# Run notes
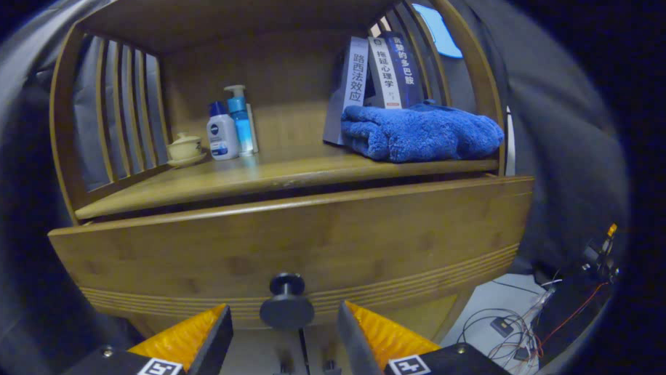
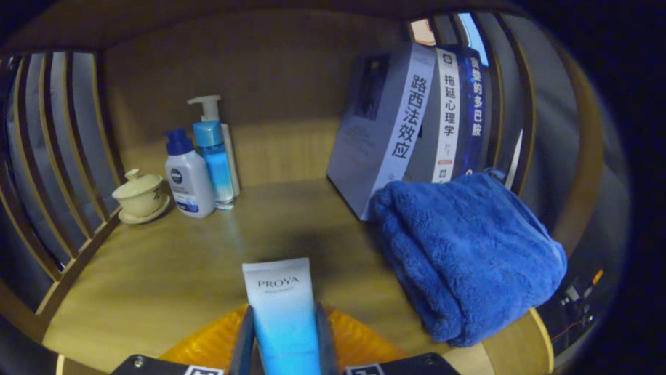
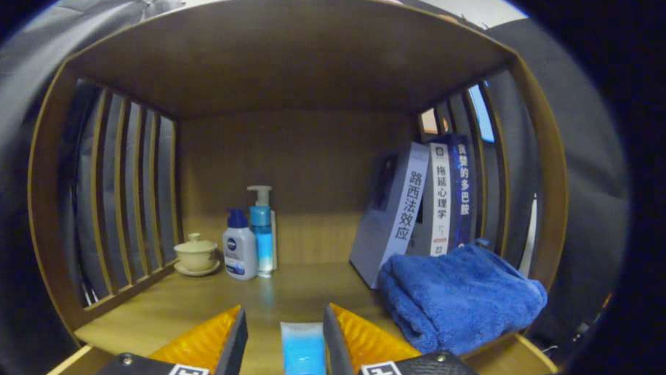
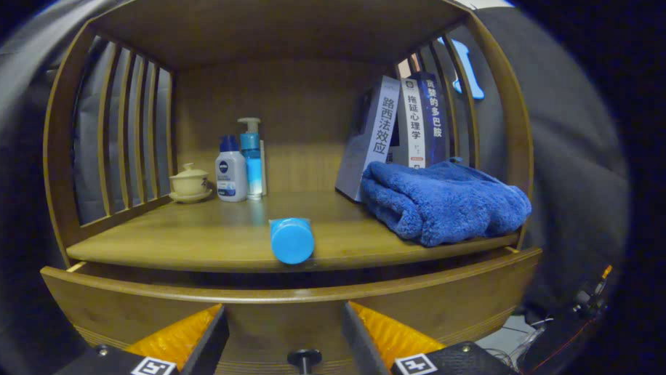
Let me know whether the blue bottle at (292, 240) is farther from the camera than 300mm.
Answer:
No
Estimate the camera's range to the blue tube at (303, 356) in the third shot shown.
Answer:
138mm
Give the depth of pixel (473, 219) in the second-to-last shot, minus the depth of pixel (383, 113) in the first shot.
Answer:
92mm
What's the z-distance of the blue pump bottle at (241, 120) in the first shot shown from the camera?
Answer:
439mm
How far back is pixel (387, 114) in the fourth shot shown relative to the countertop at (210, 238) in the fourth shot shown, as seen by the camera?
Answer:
158mm
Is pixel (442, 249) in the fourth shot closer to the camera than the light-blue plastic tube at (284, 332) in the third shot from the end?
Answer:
No
